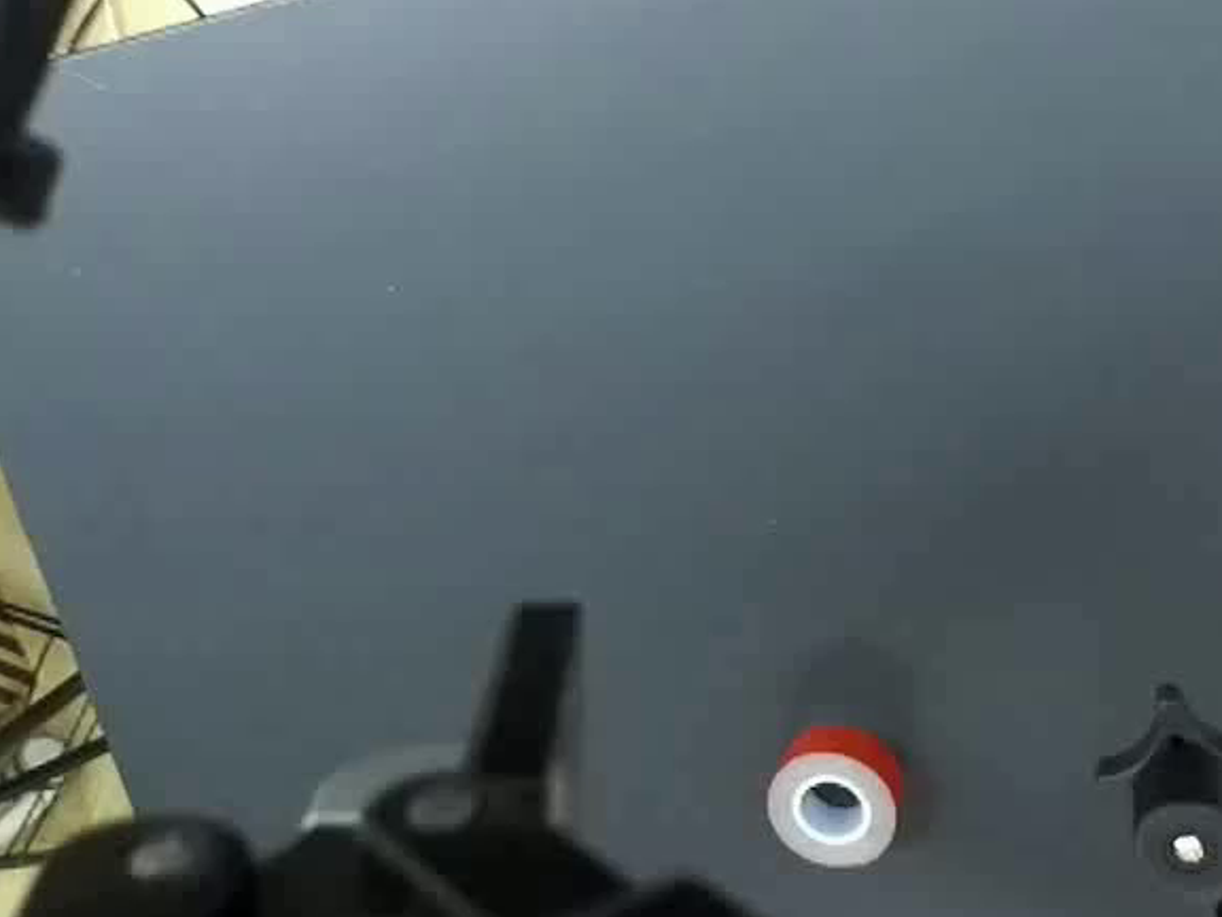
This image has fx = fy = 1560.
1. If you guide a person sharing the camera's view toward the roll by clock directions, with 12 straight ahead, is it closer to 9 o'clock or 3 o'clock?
3 o'clock.
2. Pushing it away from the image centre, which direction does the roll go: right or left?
Right.
